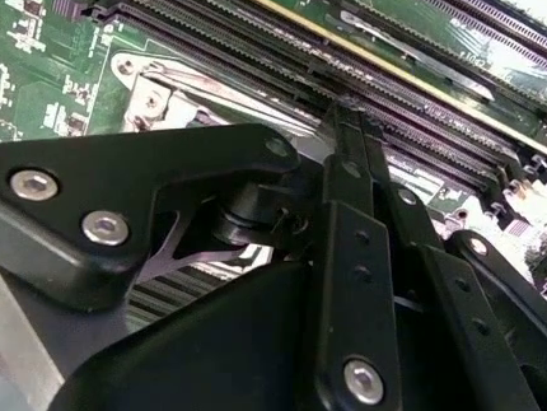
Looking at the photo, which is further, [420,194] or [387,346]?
[420,194]

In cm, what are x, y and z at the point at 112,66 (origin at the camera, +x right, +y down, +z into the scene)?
(-5.2, -4.5, 16.4)

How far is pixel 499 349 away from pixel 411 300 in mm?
19

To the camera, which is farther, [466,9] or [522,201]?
[522,201]

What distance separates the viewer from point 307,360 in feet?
0.219

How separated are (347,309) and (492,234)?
127 mm

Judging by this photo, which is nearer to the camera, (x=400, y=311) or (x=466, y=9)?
(x=400, y=311)

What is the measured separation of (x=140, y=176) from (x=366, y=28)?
2.87 inches

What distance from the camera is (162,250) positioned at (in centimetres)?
9.6

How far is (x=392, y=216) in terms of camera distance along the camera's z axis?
11.2 centimetres

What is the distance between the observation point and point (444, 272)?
91 millimetres

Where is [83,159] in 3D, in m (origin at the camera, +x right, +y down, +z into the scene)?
(-0.030, -0.007, 0.082)

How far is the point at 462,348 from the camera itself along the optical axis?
7.6 cm

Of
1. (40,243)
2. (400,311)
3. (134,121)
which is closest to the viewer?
(40,243)

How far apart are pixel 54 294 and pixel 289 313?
3.3cm

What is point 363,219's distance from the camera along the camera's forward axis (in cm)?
9.5

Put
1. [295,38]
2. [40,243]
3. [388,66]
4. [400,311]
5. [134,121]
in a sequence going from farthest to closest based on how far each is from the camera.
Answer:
1. [134,121]
2. [295,38]
3. [388,66]
4. [400,311]
5. [40,243]

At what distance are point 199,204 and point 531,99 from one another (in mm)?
110

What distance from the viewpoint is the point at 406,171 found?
0.558ft

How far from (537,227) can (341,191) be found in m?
0.108

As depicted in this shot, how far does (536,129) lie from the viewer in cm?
13.3

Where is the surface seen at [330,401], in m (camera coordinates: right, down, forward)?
(0.007, 0.023, 0.060)

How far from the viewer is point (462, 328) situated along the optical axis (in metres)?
0.079
